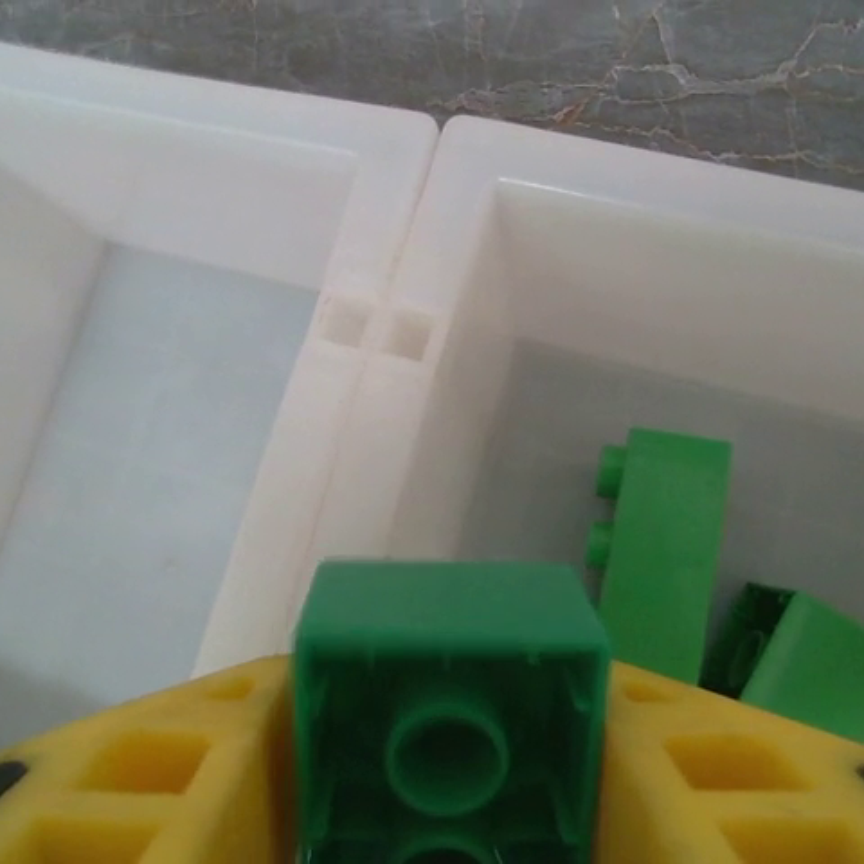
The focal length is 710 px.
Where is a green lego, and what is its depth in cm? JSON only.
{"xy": [450, 684], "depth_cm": 7.0}
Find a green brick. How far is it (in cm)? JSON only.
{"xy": [794, 657], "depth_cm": 12.6}
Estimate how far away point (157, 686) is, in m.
0.18
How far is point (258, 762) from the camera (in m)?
0.07
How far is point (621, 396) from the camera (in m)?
0.17
